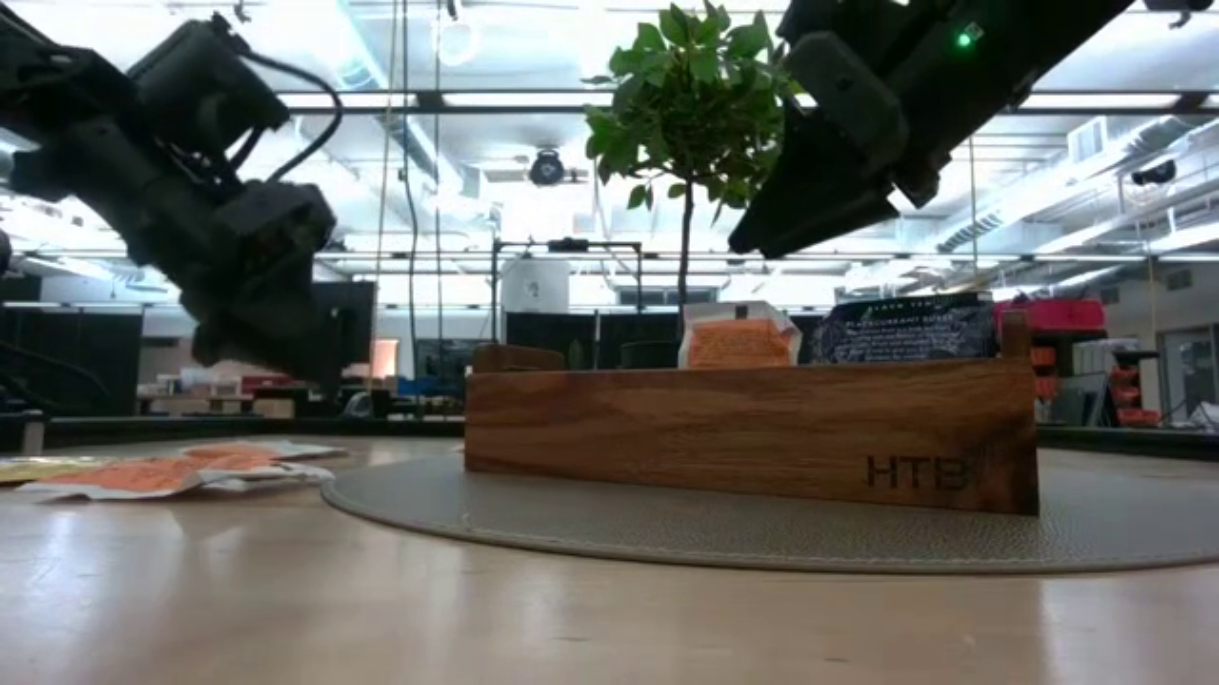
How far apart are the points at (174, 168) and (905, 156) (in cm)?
41.4
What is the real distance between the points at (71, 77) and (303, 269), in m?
0.16
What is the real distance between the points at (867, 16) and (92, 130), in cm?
43.1
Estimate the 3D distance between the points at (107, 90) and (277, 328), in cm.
17.9
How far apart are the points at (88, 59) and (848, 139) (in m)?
0.42
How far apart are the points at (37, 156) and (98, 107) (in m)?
0.05
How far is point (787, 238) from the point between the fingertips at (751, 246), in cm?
2.8
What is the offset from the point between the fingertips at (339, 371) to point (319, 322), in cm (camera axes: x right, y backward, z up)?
-0.2, 2.5, 3.3
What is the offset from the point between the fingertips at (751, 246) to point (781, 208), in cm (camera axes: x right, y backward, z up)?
0.4, 4.7, 1.2
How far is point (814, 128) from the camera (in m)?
0.27
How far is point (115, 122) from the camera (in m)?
0.38
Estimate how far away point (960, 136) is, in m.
0.29
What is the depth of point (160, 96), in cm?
37.0
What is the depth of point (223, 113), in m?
0.39
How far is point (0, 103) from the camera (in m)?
0.37
